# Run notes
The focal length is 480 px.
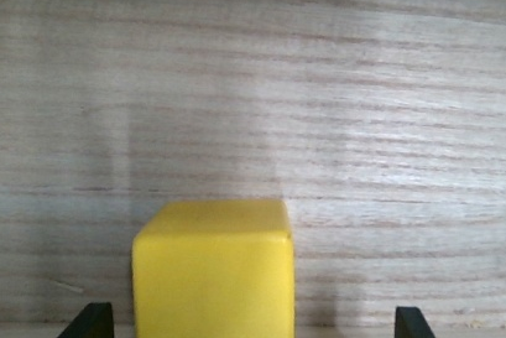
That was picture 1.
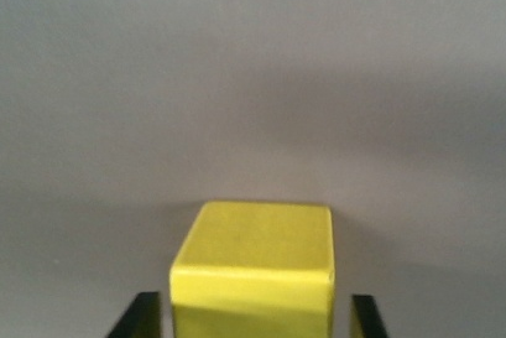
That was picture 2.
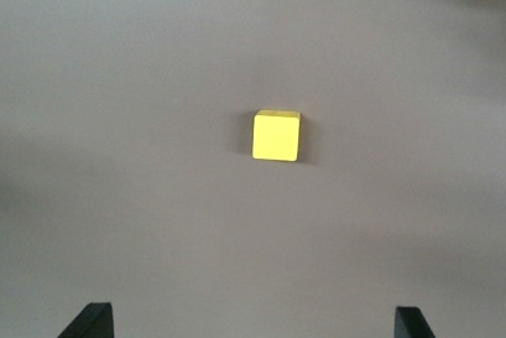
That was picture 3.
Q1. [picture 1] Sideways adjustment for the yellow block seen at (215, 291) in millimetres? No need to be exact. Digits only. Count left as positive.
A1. 12

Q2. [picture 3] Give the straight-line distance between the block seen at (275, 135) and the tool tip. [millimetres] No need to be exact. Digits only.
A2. 375

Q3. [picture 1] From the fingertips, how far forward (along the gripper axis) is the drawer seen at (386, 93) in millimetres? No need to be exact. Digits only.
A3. 37

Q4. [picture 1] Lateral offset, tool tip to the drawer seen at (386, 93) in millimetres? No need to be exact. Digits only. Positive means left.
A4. -50

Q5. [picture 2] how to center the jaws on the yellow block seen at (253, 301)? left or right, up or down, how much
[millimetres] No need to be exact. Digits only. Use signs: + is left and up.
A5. 1, 15

